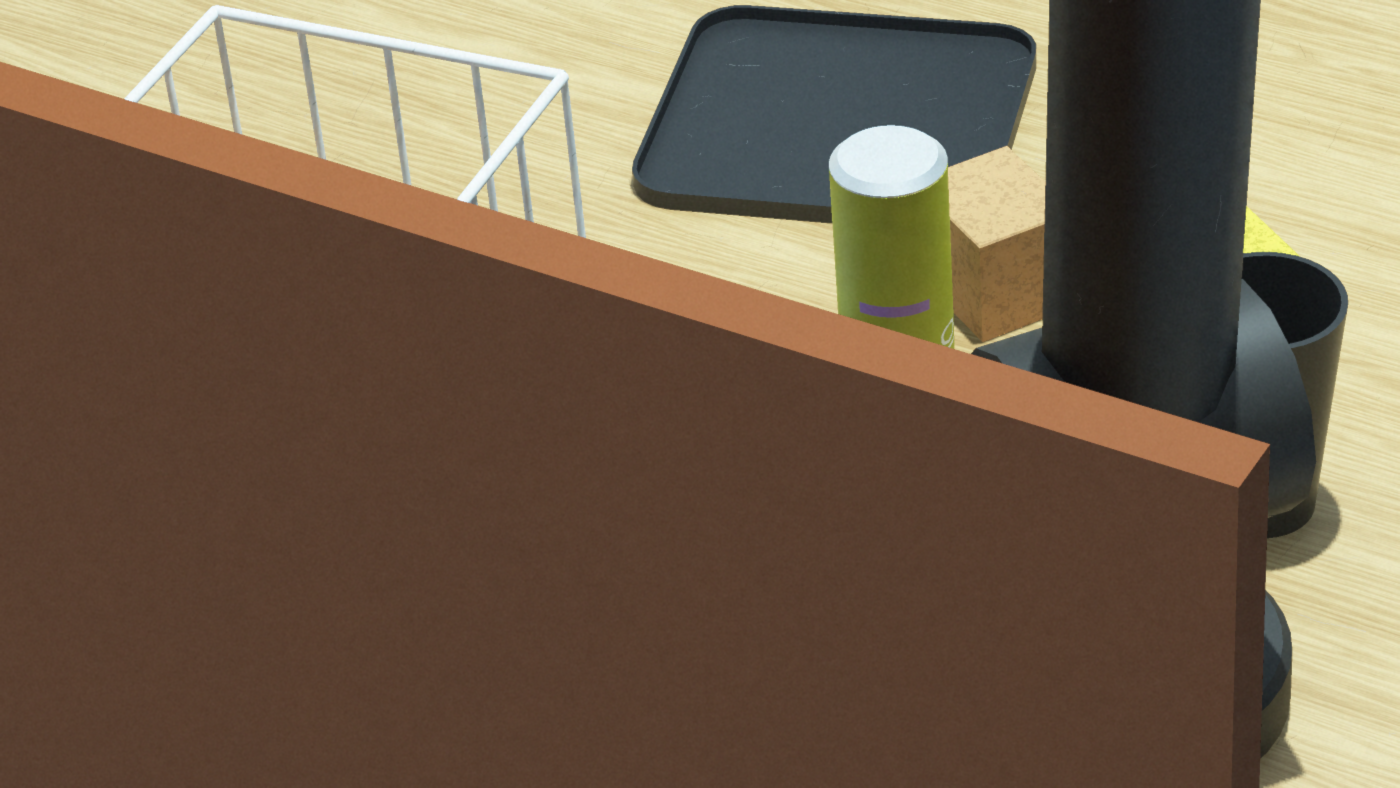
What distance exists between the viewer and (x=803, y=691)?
1.112 m

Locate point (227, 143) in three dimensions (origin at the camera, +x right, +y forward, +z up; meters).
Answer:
(-0.145, 1.127, 0.077)

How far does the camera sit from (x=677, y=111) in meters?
1.908

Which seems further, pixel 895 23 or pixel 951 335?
pixel 895 23

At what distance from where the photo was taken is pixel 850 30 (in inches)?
76.98

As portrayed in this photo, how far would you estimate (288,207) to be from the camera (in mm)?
1107

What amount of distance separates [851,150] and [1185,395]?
29.3 centimetres

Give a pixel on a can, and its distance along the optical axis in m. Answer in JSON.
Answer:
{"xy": [893, 232], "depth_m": 1.630}

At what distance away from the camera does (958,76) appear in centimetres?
191.4

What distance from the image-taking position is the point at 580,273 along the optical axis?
1.062 meters

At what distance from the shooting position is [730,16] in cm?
197.0

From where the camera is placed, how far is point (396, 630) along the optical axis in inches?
47.43

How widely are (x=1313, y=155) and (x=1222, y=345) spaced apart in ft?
1.552

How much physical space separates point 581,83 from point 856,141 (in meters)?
0.327

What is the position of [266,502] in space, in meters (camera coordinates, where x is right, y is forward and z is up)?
(-0.142, 1.201, -0.036)

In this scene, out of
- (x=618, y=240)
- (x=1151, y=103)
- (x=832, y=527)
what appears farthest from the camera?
(x=618, y=240)

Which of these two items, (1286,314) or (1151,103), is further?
(1286,314)

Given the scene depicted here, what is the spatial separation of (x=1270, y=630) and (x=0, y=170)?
23.69 inches
